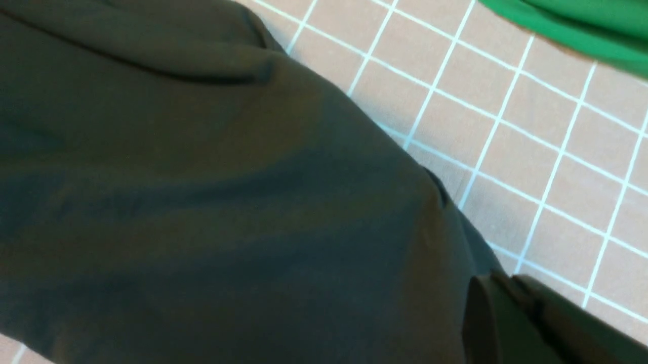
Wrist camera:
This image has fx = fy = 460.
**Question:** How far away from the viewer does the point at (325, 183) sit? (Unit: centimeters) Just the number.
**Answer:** 27

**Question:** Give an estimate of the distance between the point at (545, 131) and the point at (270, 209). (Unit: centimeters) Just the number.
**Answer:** 18

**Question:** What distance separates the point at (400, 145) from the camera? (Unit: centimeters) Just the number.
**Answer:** 29

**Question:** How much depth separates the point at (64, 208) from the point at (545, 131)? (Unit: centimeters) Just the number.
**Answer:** 5

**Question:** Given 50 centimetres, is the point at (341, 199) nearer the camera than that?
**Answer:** yes

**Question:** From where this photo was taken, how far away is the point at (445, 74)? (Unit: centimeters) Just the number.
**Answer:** 30

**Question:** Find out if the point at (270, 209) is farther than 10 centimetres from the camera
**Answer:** yes

